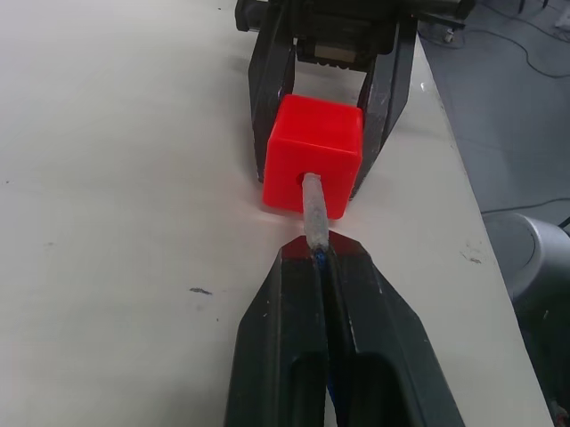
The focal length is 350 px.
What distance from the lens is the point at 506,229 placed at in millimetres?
340

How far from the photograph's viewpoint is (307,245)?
3.27 inches

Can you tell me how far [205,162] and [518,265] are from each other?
312 mm

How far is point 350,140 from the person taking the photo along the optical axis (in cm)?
11.1

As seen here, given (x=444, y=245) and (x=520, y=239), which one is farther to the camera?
(x=520, y=239)

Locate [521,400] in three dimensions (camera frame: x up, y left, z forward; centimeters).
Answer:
(-5.3, -6.7, 9.8)

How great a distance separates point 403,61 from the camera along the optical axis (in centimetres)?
13.0

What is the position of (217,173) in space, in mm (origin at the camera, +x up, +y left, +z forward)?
(15, 26, 134)

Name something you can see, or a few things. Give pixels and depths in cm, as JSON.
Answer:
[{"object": "red block", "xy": [313, 160], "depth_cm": 11.1}]

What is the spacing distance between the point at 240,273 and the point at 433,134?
122 millimetres

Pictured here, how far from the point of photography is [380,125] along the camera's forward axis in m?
0.120

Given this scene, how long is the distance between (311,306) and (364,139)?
0.073 meters

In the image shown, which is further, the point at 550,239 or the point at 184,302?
the point at 550,239

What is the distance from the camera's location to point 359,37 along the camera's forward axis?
0.141 metres

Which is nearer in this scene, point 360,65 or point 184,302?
point 184,302

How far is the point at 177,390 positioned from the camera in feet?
0.292

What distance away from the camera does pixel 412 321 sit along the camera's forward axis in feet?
0.213
